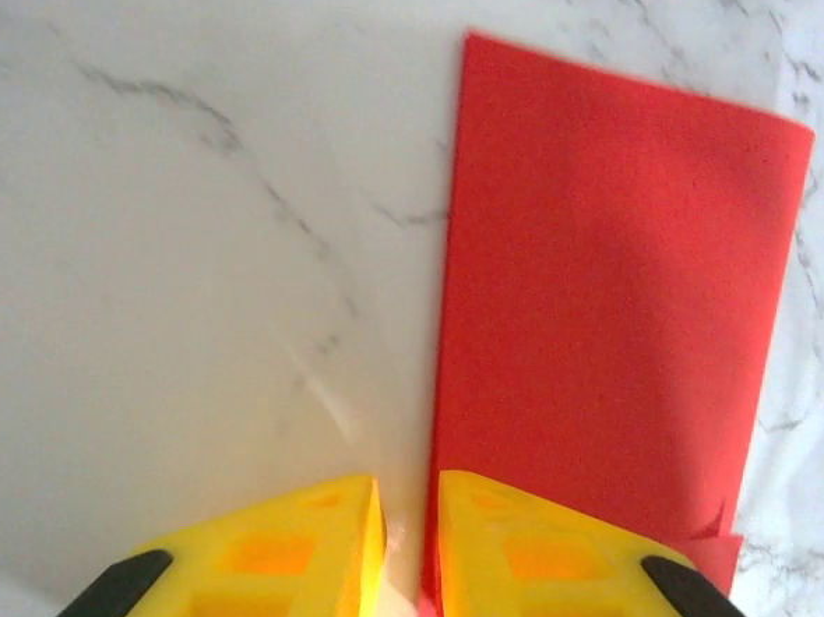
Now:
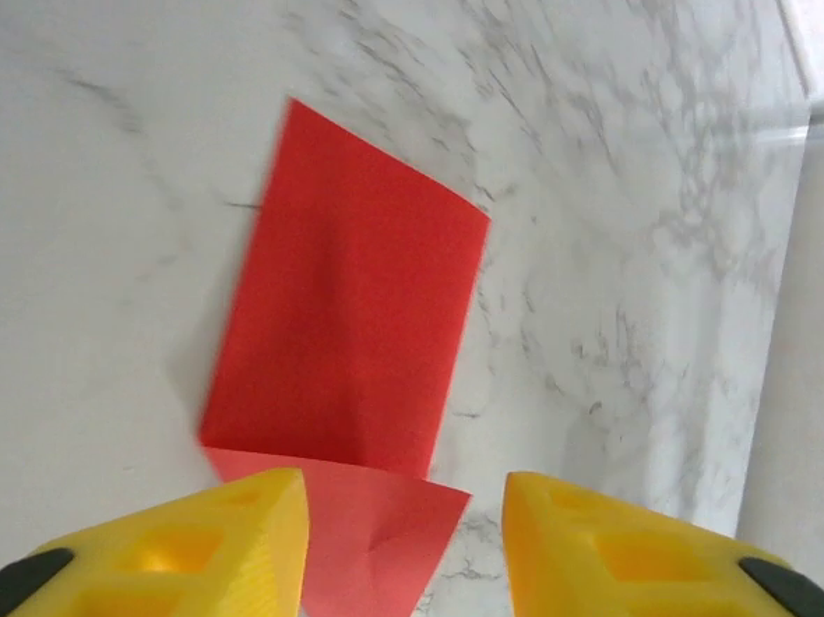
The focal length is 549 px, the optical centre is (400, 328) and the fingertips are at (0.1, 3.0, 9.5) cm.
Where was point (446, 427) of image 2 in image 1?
[756, 449]
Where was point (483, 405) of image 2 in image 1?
[807, 406]
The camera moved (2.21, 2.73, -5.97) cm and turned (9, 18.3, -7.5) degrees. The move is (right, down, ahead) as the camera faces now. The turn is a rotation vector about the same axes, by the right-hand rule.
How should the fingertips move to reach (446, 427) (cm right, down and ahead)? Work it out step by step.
Same point in image 1: (756, 449)
Lens distortion: small
With the camera's turn undone = (756, 449) rotated by (-9, -18.3, 7.5) degrees = (533, 552)
Disparity in y = 552 - 427 = 125 px
Pixels from centre = 552 - 328 = 224 px
Depth = (focal length · move down - pixels from centre · move ahead) / disparity = (549 · 2.73 - 224 · (-5.97)) / 125 = (1498.77 - (-1337.28)) / 125 = 2836.05 / 125 = 22.7 cm
Right of the camera = (x - centre x) · depth / focal length = (446 - 400) · 22.7 / 549 = 1.9 cm
Down from the camera = (y - centre y) · depth / focal length = (427 - 328) · 22.7 / 549 = 4.1 cm
Offset = (right, down, depth) - fingertips = (1.9, 4.1, 22.7) - (0.1, 3.0, 9.5) = (1.8, 1.1, 13.2) cm
Between the fingers? no
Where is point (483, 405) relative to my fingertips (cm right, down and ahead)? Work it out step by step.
Same point in image 1: (807, 406)
Lens distortion: small
With the camera's turn undone = (807, 406) rotated by (-9, -18.3, 7.5) degrees = (574, 514)
Disparity in y = 514 - 405 = 109 px
Pixels from centre = 514 - 328 = 186 px
Depth = (focal length · move down - pixels from centre · move ahead) / disparity = (549 · 2.73 - 186 · (-5.97)) / 109 = (1498.77 - (-1110.42)) / 109 = 2609.19 / 109 = 23.9 cm
Right of the camera = (x - centre x) · depth / focal length = (483 - 400) · 23.9 / 549 = 3.6 cm
Down from the camera = (y - centre y) · depth / focal length = (405 - 328) · 23.9 / 549 = 3.4 cm
Offset = (right, down, depth) - fingertips = (3.6, 3.4, 23.9) - (0.1, 3.0, 9.5) = (3.5, 0.4, 14.4) cm
Between the fingers? no
